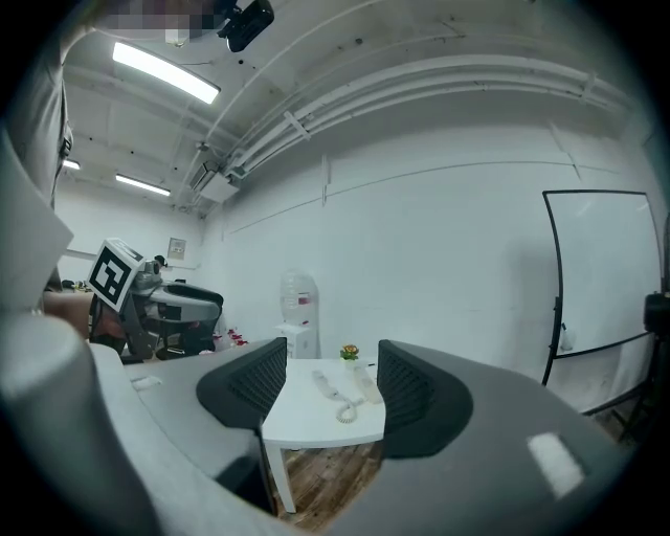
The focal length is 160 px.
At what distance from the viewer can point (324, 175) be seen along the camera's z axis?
1.632 m

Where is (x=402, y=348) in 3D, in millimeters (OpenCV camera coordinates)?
(40, 48, 78)

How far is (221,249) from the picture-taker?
9.710 ft

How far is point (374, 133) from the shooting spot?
1398mm

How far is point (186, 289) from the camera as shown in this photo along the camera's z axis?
17.6 centimetres

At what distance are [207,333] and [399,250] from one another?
2130mm

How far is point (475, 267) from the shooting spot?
0.822 m

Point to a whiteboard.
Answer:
(607, 272)

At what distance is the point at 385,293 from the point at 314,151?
195.5cm

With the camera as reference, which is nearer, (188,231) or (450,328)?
(450,328)

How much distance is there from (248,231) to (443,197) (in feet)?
8.448

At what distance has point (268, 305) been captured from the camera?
6.082 feet

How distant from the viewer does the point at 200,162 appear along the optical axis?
2.093m

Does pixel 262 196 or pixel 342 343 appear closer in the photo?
pixel 342 343

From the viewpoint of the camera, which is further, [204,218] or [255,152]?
[204,218]

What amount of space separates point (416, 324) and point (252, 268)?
2.105 meters

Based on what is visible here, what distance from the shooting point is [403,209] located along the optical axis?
3.739 feet

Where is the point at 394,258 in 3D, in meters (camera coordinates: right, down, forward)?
(0.475, -0.035, 1.137)
